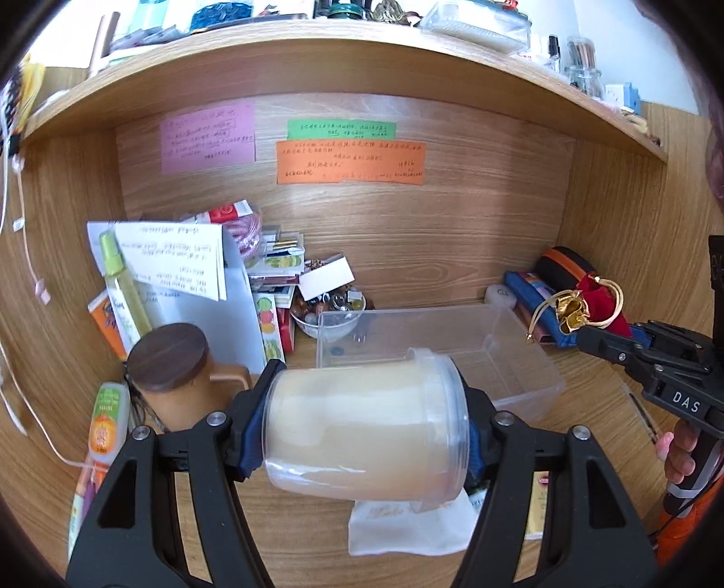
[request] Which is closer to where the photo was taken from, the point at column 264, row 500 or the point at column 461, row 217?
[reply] The point at column 264, row 500.
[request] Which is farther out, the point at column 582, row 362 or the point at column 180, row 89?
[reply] The point at column 582, row 362.
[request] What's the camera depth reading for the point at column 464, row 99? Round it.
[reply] About 11 inches.
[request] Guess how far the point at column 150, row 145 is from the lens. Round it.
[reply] About 11 inches.
